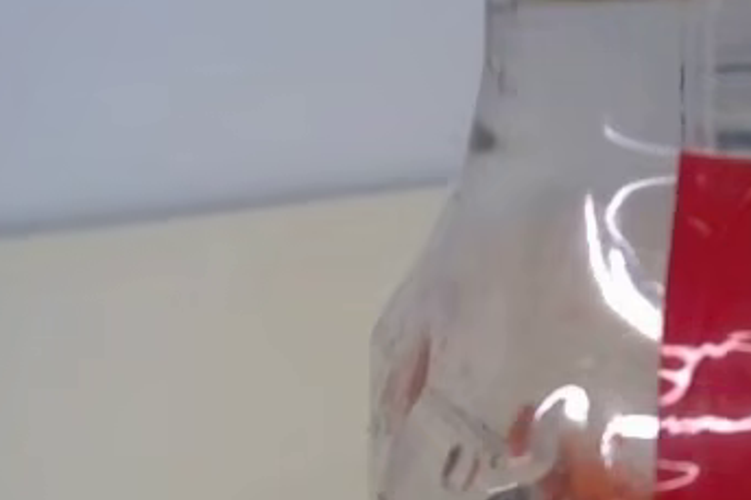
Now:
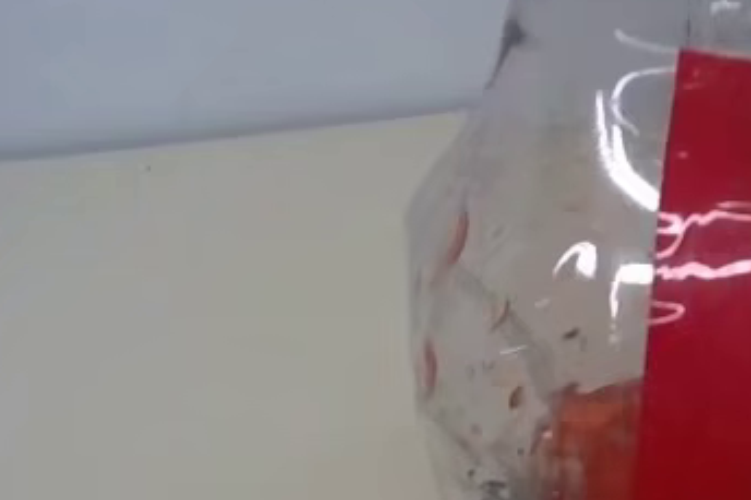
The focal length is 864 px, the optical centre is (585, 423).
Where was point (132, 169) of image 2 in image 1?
[111, 293]
